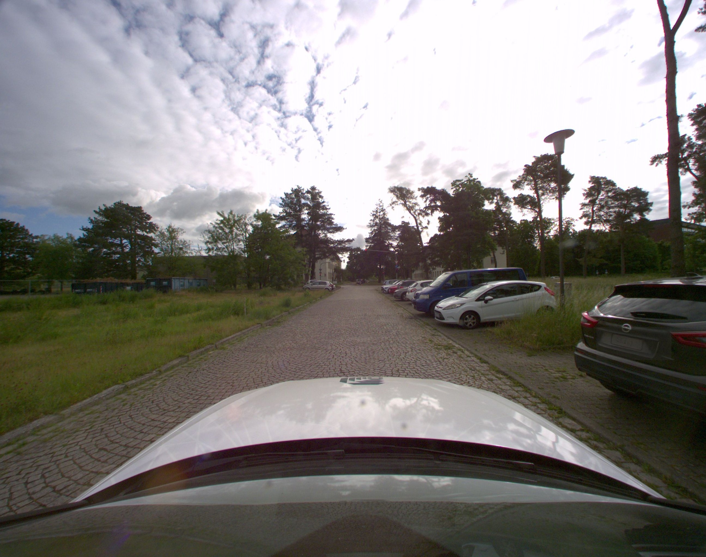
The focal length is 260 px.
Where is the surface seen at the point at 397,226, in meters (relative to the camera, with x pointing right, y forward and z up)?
(11.17, 74.02, 14.07)

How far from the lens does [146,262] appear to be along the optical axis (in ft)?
175

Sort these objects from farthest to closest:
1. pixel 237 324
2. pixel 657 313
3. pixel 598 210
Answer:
pixel 598 210 → pixel 237 324 → pixel 657 313

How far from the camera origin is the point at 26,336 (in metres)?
7.25

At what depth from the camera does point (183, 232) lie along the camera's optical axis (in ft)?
196

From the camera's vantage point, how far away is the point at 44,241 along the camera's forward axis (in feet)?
192

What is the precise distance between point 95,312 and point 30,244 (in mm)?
80122

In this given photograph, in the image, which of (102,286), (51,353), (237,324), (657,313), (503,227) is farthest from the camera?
(503,227)

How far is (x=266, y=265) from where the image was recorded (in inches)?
1301

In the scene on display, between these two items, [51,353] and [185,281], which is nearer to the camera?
[51,353]

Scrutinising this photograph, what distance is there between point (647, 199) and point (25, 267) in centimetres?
13351

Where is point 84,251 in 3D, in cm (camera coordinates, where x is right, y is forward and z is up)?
(-5535, 5336, 515)

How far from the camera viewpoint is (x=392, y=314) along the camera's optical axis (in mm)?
12055

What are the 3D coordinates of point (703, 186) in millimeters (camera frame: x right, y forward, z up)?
(39921, 30515, 10361)

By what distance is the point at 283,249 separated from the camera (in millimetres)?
33973

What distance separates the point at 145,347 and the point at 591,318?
8.36 m

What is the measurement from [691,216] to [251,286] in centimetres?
11152

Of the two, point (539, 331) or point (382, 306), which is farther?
point (382, 306)

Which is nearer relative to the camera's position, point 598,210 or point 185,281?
point 185,281

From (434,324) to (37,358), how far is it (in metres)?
9.85

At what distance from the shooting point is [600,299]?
11.3 ft

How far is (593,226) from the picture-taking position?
2107 inches

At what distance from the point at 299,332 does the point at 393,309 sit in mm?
7068
